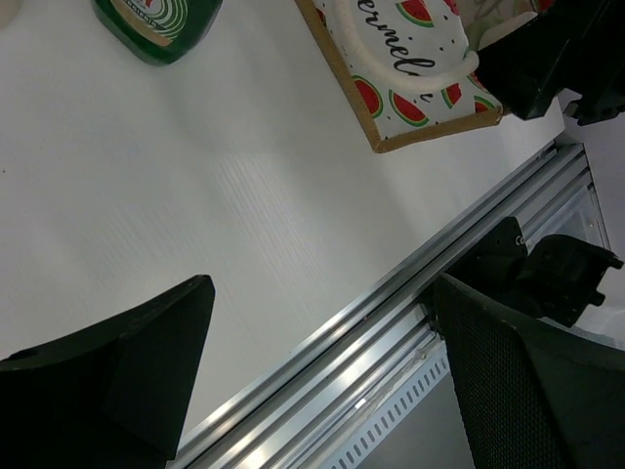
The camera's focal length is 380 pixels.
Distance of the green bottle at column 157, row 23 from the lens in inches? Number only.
9.7
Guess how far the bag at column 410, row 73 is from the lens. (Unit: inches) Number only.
12.5
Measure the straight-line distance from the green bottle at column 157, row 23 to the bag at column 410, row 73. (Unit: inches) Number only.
7.7
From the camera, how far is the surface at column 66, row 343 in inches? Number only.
3.3
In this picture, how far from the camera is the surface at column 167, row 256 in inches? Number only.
12.6
